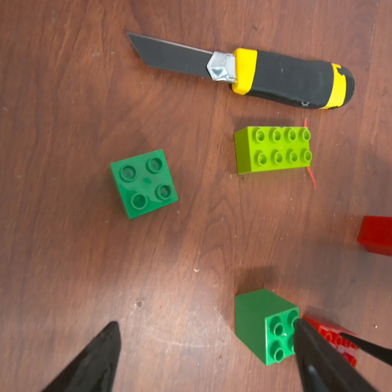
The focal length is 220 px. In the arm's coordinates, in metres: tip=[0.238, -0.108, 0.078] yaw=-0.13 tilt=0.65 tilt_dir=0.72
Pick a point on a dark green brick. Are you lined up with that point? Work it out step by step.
Dark green brick: pixel (267, 326)
Spot straight below the gripper: (166, 277)
Gap right in the picture ≈ 0.058 m
Gap up in the picture ≈ -0.028 m
Picture right, in the arm's axes = (cos(yaw), sin(yaw)) = (cos(-0.13), sin(-0.13)) = (0.992, -0.130)
Picture up, in the arm's axes = (-sin(yaw), cos(yaw)) = (0.130, 0.992)
Move = gap right · picture right + gap up · picture up = 0.058 · (0.992, -0.130) + (-0.028) · (0.130, 0.992) = (0.054, -0.035) m
Target = tip + move = (0.238, -0.108) + (0.054, -0.035) = (0.292, -0.143) m
Length of the move = √(0.054² + (-0.035)²) = 0.064 m
Lined up (within 0.02 m)? 0.064 ≥ 0.02, so no
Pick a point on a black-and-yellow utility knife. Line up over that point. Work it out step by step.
Black-and-yellow utility knife: pixel (273, 74)
Spot straight below the gripper: (166, 277)
Gap right in the picture ≈ 0.082 m
Gap up in the picture ≈ 0.146 m
Picture right, in the arm's axes = (cos(yaw), sin(yaw)) = (cos(-0.13), sin(-0.13)) = (0.992, -0.130)
Picture up, in the arm's axes = (-sin(yaw), cos(yaw)) = (0.130, 0.992)
Move = gap right · picture right + gap up · picture up = 0.082 · (0.992, -0.130) + 0.146 · (0.130, 0.992) = (0.100, 0.134) m
Target = tip + move = (0.238, -0.108) + (0.100, 0.134) = (0.338, 0.026) m
Length of the move = √(0.100² + 0.134²) = 0.167 m
Already lined up (within 0.02 m)? 0.167 ≥ 0.02, so no
